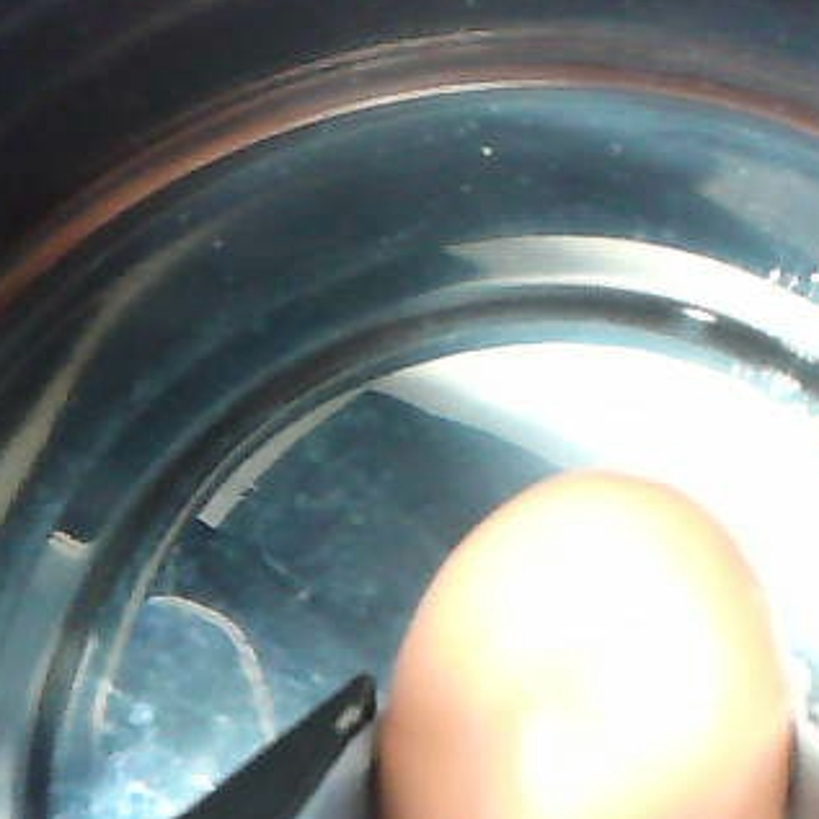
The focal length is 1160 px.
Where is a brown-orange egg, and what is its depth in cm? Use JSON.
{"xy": [585, 742], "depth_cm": 11.0}
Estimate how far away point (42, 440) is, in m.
0.159
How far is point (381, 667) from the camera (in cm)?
16.9
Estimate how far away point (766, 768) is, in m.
0.118
